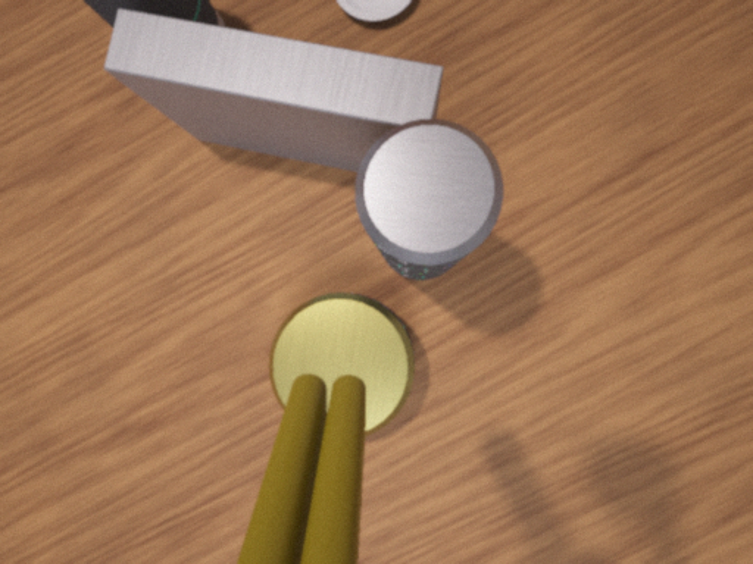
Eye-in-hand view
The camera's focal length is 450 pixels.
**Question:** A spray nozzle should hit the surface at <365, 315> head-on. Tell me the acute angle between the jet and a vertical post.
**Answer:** about 1 degree

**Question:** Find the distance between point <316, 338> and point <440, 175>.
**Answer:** about 13.5 centimeters

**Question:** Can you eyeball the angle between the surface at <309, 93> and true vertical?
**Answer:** about 90 degrees

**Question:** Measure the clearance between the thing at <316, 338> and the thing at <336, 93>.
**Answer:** about 7.7 centimeters

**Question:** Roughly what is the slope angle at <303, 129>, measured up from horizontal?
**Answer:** about 90 degrees

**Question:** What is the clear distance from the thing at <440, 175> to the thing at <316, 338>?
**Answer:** about 2.1 centimeters

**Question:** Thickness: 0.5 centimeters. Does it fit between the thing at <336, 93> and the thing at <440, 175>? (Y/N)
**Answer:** Y

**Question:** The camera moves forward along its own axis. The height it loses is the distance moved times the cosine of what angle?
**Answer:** about 5 degrees

